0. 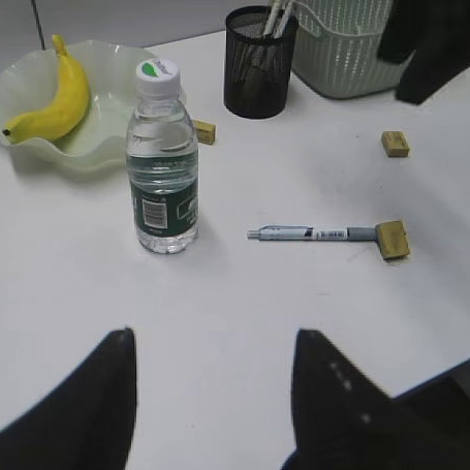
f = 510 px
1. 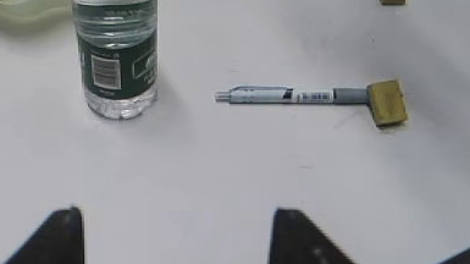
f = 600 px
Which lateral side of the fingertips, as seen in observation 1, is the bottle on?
Left
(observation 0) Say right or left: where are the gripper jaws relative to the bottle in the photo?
Right
